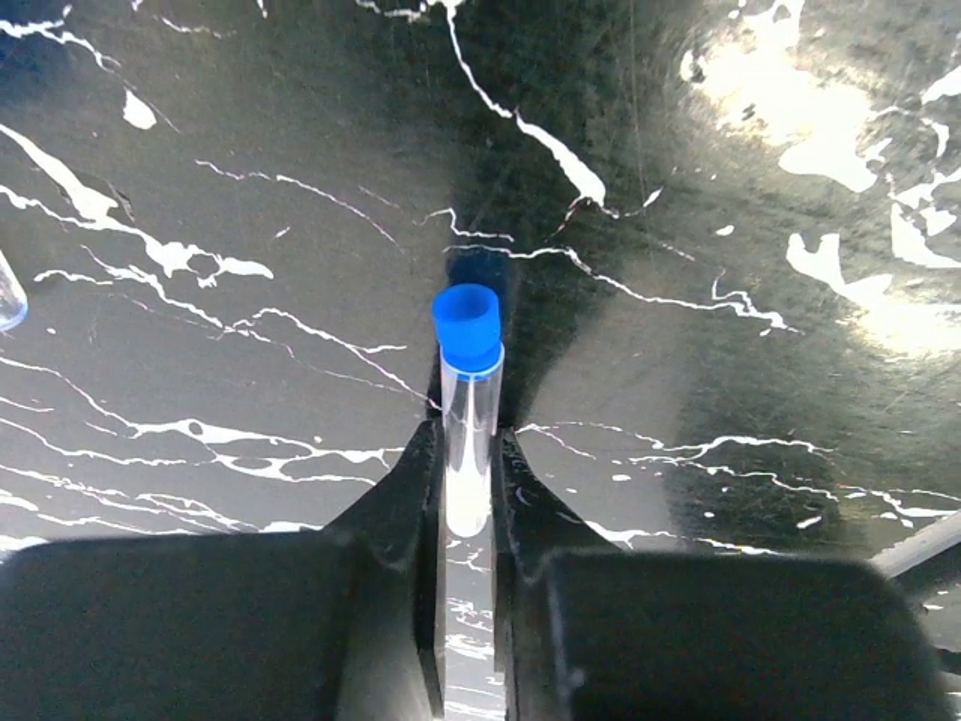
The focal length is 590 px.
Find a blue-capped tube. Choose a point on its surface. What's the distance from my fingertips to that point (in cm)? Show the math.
Where the fingertips would meet: pixel (475, 442), depth ≈ 14.9 cm
Blue-capped tube: pixel (466, 308), depth ≈ 11.0 cm
Ahead = object depth - fingertip depth = 11.0 - 14.9 = -3.9 cm
Right of the fingertips ≈ -0.1 cm
Down from the fingertips ≈ -3.0 cm
Straight-line distance = √(ahead² + right² + down²) = √((-3.9)² + (-0.1)² + (-3.0)²) = 4.9 cm
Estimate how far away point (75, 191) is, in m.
0.111
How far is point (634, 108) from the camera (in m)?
0.086
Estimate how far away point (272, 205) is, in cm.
10.7
